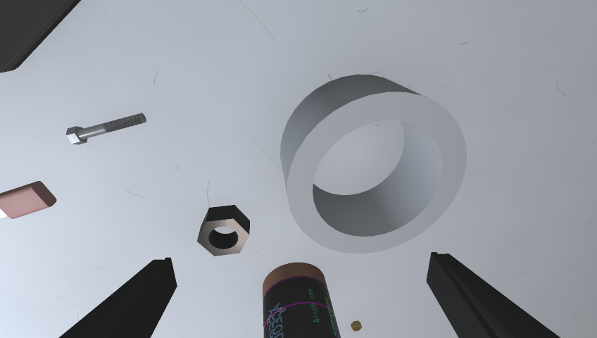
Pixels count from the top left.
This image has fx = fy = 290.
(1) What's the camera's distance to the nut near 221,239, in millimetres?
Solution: 218 mm
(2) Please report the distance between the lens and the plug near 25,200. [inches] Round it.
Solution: 7 in
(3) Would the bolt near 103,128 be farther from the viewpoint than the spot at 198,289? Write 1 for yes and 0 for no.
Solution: 0
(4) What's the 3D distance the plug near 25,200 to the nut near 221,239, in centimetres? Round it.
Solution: 12 cm
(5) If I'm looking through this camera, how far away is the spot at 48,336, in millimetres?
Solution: 251 mm
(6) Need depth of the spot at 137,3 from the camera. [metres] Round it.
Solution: 0.15 m
